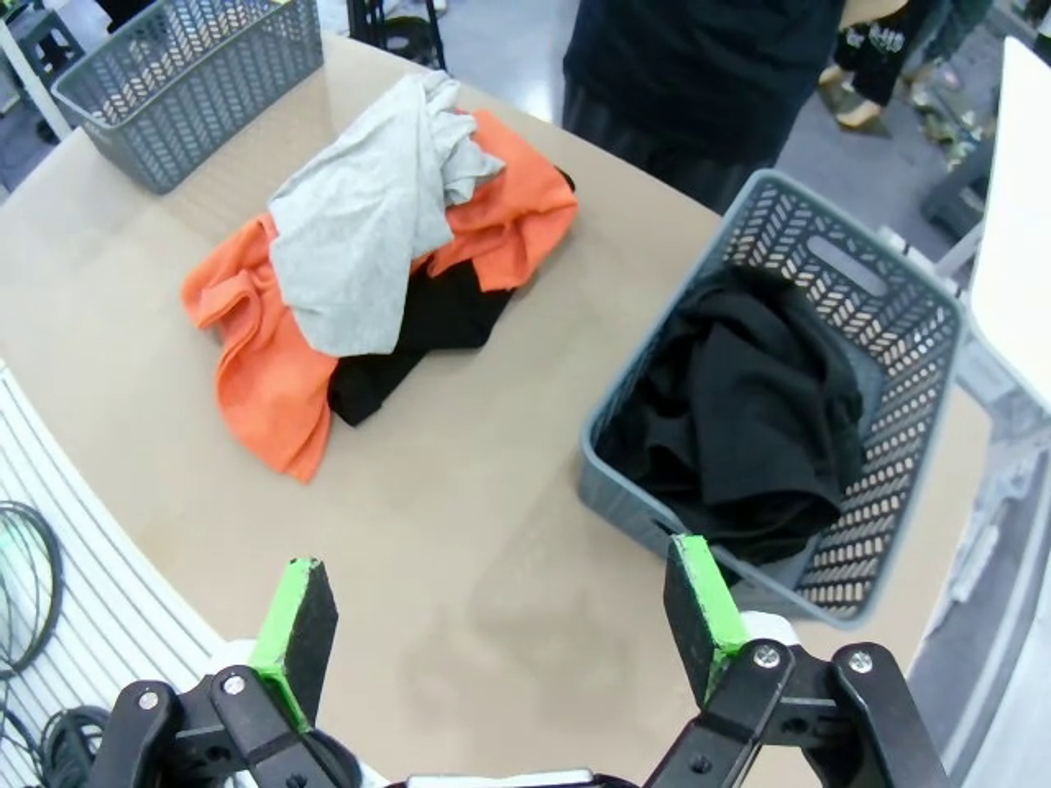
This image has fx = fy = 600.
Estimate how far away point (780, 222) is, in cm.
47.5
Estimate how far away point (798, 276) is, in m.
0.510
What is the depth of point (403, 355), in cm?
49.0
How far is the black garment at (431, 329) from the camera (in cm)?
49.8
